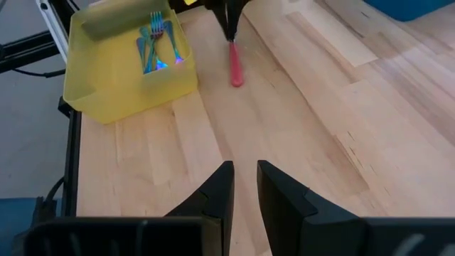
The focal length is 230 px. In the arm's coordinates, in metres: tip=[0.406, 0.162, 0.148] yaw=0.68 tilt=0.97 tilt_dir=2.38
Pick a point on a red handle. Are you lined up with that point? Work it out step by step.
Red handle: pixel (236, 67)
Where the gripper would land, going straight down: (263, 233)
Offset right in the picture ≈ -0.022 m
Offset up in the picture ≈ 0.251 m
Picture right, in the arm's axes = (cos(yaw), sin(yaw)) = (cos(0.68), sin(0.68)) = (0.778, 0.629)
Picture up, in the arm's axes = (-sin(yaw), cos(yaw)) = (-0.629, 0.778)
Move = offset right · picture right + offset up · picture up = -0.022 · (0.778, 0.629) + 0.251 · (-0.629, 0.778) = (-0.175, 0.181) m
New position = tip + move = (0.406, 0.162) + (-0.175, 0.181) = (0.231, 0.343) m
Distance to move = √((-0.175)² + 0.181²) = 0.252 m
Lined up (within 0.02 m)? 0.252 ≥ 0.02, so no
